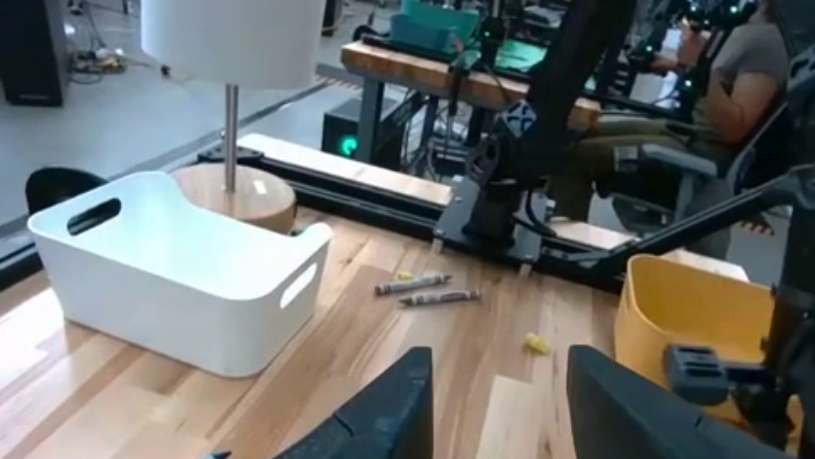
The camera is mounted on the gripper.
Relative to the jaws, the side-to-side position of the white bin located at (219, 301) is 17.3cm left.
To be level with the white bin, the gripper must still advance 24.7cm.
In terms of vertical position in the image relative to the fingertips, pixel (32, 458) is further down.
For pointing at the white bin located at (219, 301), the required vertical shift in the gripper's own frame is down.
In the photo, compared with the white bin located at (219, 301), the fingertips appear lower.
